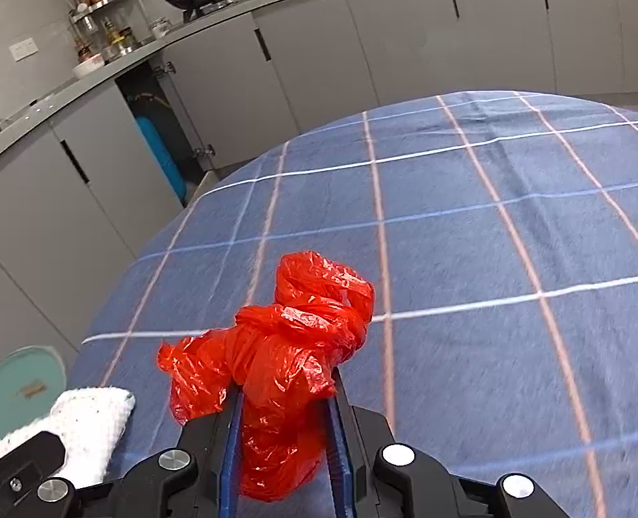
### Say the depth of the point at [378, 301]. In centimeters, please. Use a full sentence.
As far as I can tell, the point at [378, 301] is 23.6cm from the camera.

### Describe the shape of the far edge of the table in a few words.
Rounded, curved edge

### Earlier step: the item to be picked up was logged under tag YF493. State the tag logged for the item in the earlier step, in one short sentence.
The item was logged under tag YF493.

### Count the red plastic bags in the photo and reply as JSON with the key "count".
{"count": 1}

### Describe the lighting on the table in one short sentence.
The table is evenly lit with soft light and no harsh shadows.

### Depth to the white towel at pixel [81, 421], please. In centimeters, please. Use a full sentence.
From where the picture was taken, the white towel at pixel [81, 421] is about 16.1cm away.

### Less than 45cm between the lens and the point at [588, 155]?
yes

